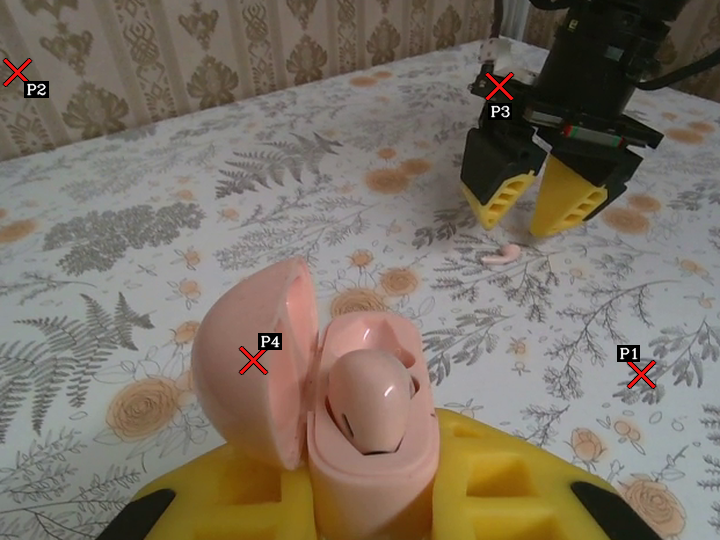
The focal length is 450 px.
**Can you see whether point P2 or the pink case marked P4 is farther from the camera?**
point P2

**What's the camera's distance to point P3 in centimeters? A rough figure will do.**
29 centimeters

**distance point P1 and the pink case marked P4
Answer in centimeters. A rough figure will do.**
29 centimeters

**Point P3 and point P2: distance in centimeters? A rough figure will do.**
47 centimeters

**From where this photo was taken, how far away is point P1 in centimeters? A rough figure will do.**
28 centimeters

